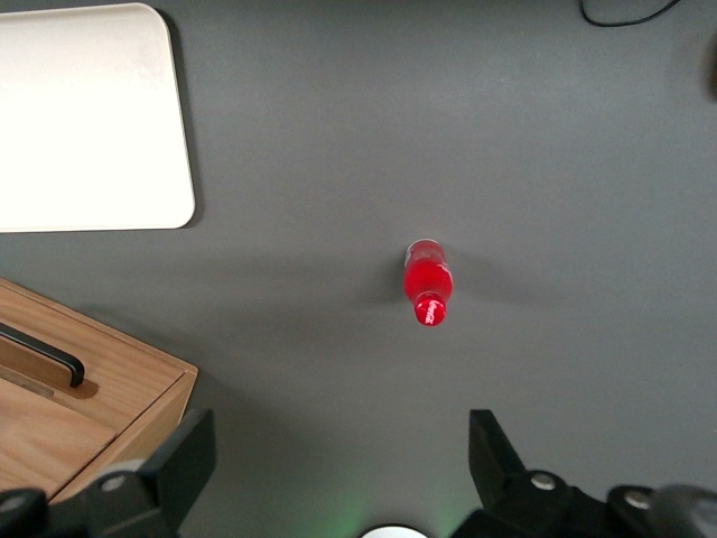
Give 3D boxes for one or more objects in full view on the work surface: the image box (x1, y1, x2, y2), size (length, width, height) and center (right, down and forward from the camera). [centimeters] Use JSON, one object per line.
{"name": "red bottle", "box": [403, 239, 453, 326], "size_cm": [4.8, 4.3, 18.6], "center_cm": [7.5, 0.3, 47.4]}

